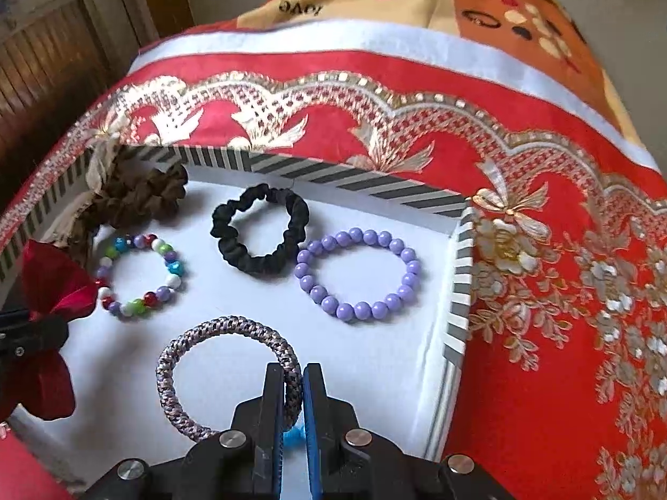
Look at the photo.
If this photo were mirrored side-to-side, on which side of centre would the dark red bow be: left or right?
Right.

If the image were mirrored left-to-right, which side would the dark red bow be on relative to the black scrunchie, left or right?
Right.

